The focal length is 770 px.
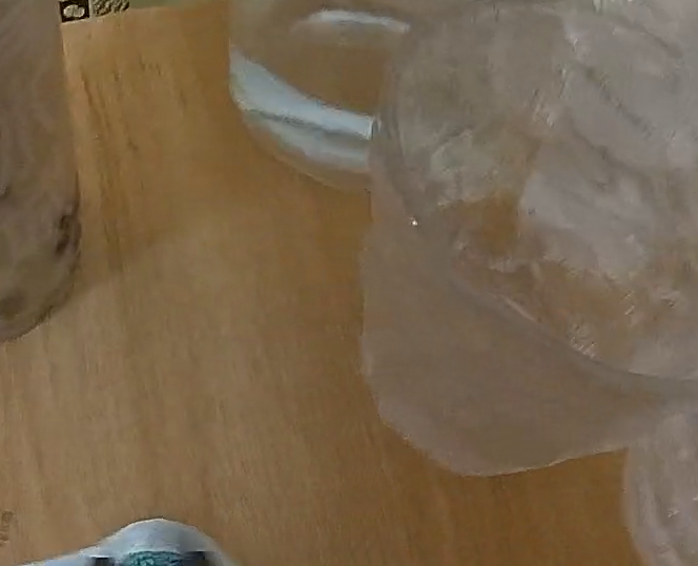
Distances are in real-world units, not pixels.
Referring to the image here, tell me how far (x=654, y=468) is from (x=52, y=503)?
0.16 m

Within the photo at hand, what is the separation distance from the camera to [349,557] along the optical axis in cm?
19.4

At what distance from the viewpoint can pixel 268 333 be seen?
0.723 feet

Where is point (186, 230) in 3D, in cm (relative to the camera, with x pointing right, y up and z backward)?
(-4.8, 1.6, -23.1)

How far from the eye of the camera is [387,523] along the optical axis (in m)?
0.20

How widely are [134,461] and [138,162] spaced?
97 millimetres

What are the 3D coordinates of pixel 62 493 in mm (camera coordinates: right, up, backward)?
(-73, -54, -187)

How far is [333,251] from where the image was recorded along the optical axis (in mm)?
234

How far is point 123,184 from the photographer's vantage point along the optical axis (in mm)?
235

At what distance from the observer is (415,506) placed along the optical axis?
8.00 inches

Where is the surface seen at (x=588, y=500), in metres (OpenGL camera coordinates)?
(0.071, -0.058, -0.211)

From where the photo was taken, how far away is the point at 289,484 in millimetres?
201

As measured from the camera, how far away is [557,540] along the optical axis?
20.5cm

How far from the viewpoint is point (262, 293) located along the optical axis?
0.742 feet

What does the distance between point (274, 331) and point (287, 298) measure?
0.01 metres
